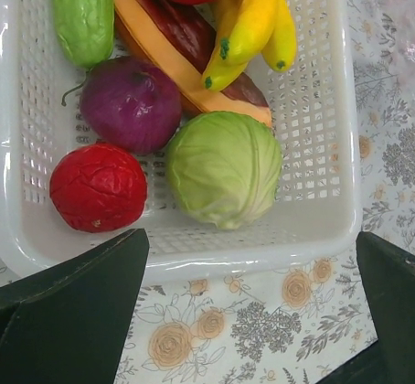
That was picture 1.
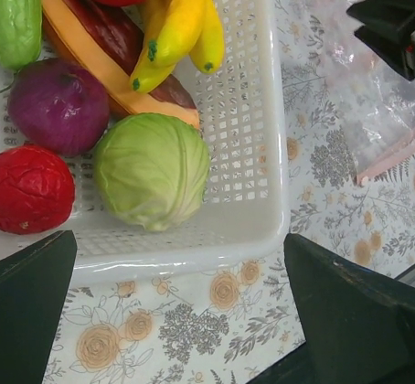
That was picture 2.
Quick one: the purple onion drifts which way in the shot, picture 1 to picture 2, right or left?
Left
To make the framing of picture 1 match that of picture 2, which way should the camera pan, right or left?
Right
